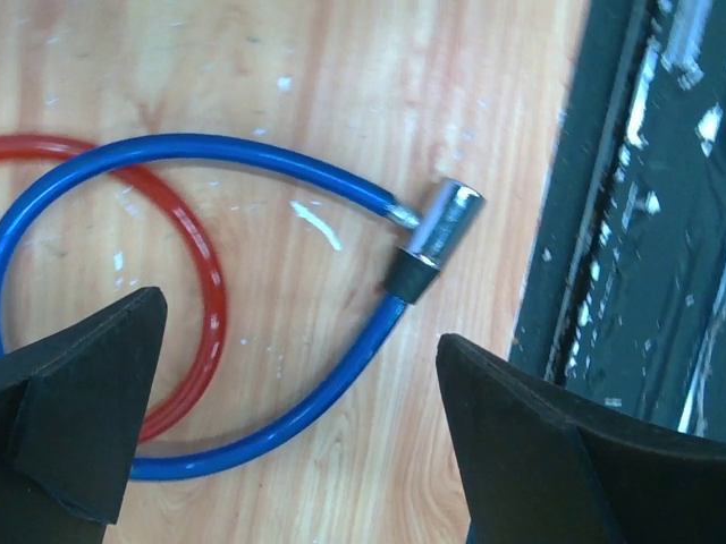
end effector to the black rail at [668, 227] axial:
9.6 cm.
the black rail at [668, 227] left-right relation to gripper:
Right.
